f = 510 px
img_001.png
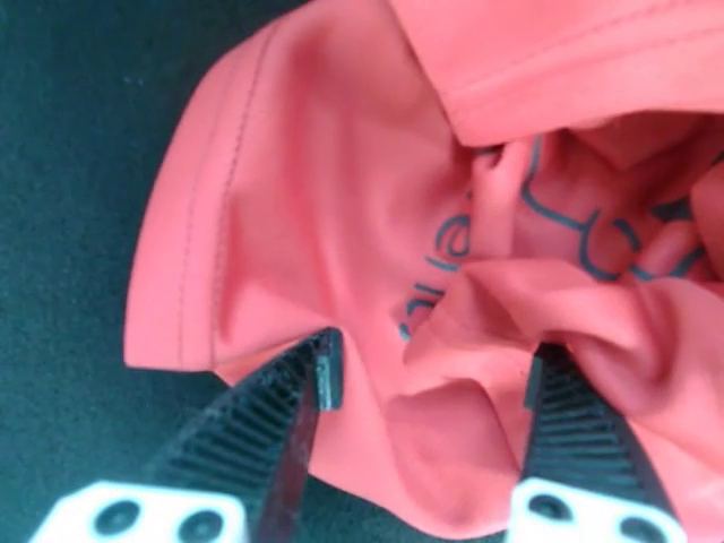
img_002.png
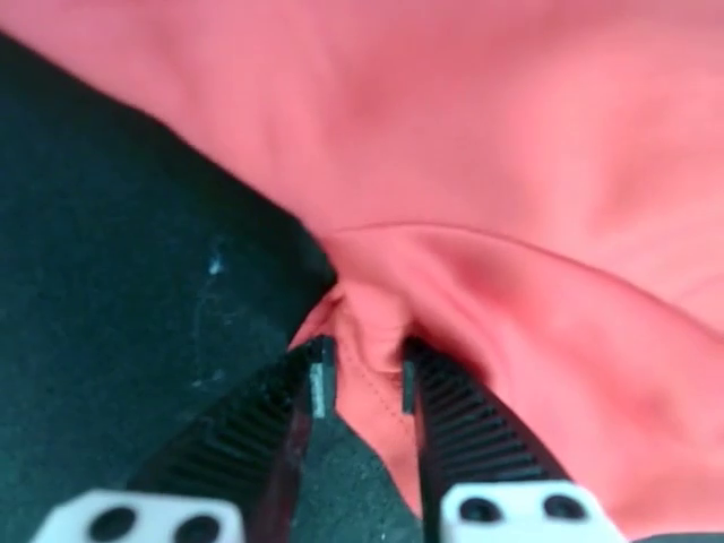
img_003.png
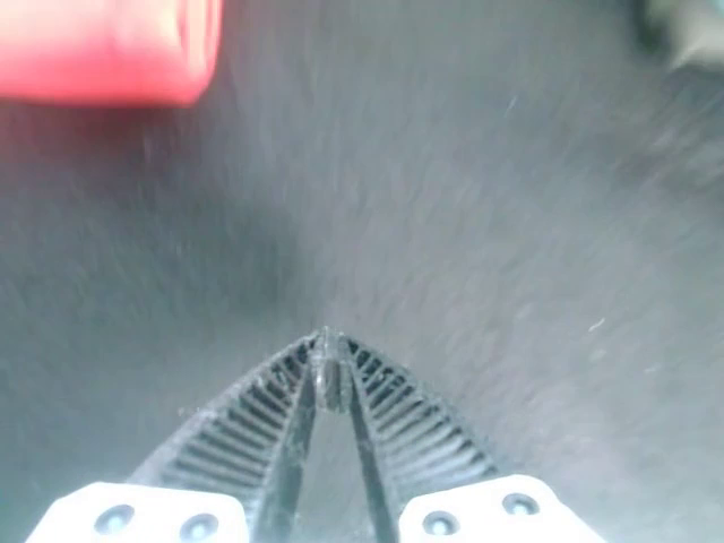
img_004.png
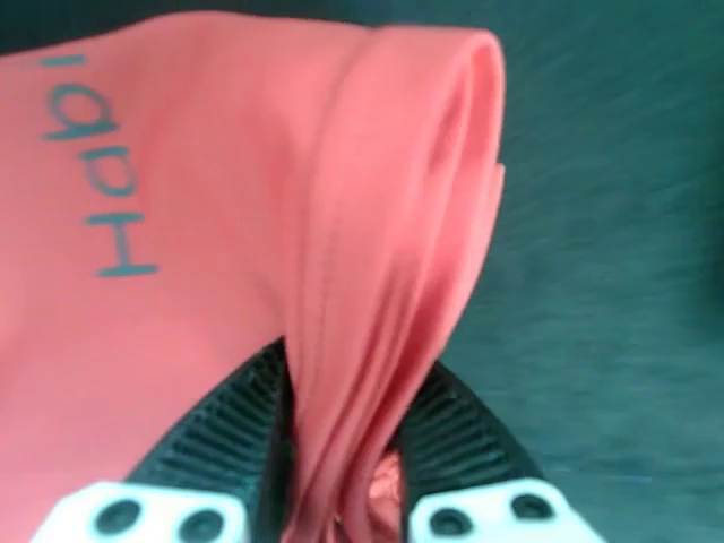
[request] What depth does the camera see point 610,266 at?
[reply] 145 mm.
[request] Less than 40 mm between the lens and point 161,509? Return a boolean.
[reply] False
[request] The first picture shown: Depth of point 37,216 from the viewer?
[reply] 155 mm.
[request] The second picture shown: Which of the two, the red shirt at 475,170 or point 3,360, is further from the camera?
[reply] Point 3,360.
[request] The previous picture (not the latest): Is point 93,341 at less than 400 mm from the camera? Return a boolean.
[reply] True
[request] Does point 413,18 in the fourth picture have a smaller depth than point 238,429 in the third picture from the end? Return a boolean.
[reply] False
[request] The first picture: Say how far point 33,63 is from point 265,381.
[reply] 117 mm.
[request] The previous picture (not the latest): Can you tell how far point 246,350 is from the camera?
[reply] 160 mm.
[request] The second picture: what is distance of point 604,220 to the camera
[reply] 106 mm.
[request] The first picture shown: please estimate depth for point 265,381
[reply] 107 mm.
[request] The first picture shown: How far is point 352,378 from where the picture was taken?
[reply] 133 mm.
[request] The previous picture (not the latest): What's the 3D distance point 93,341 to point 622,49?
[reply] 200 mm.
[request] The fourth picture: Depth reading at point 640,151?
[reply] 136 mm.
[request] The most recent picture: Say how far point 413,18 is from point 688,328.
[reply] 116 mm.
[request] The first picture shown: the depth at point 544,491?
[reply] 77 mm.
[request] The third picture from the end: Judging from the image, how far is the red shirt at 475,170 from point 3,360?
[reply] 125 mm.
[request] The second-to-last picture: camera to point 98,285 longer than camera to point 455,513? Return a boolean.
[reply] True
